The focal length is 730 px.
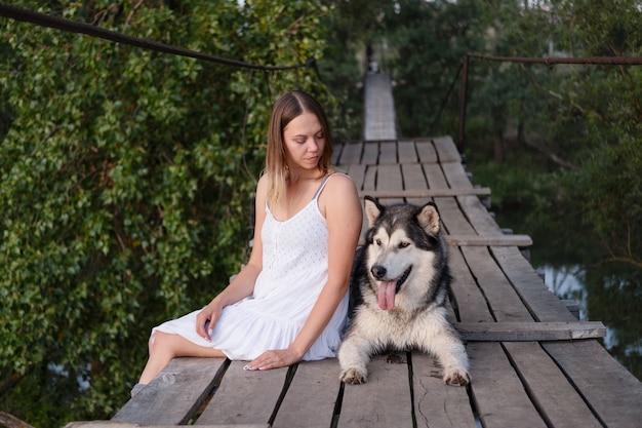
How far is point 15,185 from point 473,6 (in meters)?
15.1

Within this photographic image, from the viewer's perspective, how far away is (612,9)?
6.94 metres

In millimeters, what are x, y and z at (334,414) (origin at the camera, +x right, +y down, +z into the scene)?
(46, 665, 2443)

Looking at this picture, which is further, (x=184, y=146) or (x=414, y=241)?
(x=184, y=146)

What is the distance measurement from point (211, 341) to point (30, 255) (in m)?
4.22

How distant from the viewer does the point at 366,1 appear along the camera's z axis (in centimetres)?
1700

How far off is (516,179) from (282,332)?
15.9 m

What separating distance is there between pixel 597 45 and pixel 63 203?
533 centimetres

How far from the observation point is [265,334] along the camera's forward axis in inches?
115

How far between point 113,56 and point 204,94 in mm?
951

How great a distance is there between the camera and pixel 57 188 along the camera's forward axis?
6867mm

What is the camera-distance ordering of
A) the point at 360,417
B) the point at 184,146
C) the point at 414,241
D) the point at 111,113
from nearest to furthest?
the point at 360,417 → the point at 414,241 → the point at 111,113 → the point at 184,146

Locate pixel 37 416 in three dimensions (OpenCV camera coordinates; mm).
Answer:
(-3582, 2552, 9281)

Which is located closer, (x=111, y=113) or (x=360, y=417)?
(x=360, y=417)

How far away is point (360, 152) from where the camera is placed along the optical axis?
830 centimetres

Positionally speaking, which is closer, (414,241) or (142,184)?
(414,241)

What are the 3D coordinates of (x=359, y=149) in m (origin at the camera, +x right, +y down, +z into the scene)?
(0.45, -0.75, 8.52)

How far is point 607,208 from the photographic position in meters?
8.15

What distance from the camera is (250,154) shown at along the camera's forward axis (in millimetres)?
7332

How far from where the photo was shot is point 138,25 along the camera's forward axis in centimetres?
657

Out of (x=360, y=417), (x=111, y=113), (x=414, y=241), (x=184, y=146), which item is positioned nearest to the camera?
(x=360, y=417)

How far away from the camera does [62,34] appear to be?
663 centimetres

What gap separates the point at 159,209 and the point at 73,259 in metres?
0.95
